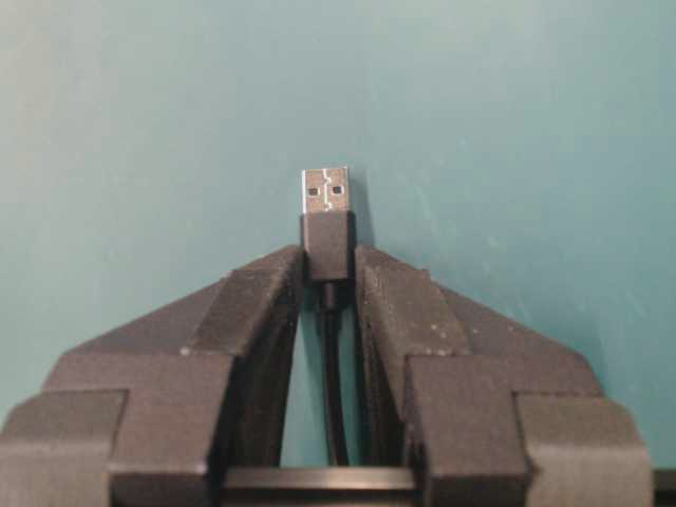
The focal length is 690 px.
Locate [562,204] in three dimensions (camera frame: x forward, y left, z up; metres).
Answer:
(0.153, -0.051, 0.013)

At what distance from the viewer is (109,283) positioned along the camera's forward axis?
0.170m

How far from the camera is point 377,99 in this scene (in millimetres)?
165

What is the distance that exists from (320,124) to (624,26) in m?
0.074

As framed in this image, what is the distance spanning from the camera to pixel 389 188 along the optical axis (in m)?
0.161

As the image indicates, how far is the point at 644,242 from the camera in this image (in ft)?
0.484

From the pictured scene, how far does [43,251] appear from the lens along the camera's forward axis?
0.177 m

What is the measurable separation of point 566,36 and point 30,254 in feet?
0.471

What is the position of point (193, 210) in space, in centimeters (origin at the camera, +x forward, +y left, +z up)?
(17.0, 3.5, 1.3)

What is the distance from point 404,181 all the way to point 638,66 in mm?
59

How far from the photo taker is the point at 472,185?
15.7 cm

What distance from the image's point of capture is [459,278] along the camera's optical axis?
15.3cm

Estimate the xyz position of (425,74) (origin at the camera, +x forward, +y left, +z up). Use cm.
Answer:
(16.5, -2.2, 4.6)

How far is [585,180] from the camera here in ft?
0.502

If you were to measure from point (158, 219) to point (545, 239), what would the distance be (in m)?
0.093

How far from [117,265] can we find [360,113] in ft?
0.232

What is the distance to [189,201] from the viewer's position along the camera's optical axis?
0.561ft

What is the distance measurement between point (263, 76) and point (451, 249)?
65mm
